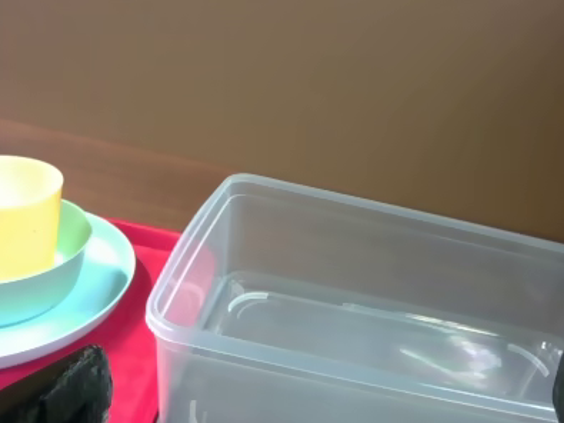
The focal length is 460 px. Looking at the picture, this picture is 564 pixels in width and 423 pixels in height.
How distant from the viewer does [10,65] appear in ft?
1.981

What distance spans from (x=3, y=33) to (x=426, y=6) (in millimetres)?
503

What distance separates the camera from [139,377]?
0.310 m

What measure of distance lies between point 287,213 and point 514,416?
214mm

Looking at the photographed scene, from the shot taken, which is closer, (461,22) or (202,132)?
(461,22)

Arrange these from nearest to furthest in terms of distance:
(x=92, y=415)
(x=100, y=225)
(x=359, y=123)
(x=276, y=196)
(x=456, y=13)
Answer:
1. (x=92, y=415)
2. (x=276, y=196)
3. (x=100, y=225)
4. (x=456, y=13)
5. (x=359, y=123)

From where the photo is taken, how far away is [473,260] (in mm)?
363

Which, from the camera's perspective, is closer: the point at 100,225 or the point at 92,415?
the point at 92,415

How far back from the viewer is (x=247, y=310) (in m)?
0.381

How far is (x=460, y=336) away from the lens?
38.8cm

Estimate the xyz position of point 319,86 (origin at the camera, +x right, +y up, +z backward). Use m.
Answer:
(0.047, 0.152, -0.560)

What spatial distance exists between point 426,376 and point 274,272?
0.480 ft

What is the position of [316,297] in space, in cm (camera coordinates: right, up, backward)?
(3.1, -7.4, -40.1)

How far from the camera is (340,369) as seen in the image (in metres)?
0.209

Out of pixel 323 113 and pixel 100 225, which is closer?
pixel 100 225

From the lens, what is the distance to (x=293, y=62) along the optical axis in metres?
0.551

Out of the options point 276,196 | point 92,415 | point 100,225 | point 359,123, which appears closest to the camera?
point 92,415

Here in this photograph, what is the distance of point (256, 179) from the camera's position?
1.180 feet

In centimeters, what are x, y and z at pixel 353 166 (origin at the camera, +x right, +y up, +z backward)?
(9.5, 5.9, -60.1)

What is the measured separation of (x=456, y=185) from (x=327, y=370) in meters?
0.451

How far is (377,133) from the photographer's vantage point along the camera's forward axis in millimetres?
576

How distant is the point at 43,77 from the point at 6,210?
37.8 cm

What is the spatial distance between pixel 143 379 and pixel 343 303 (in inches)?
6.69
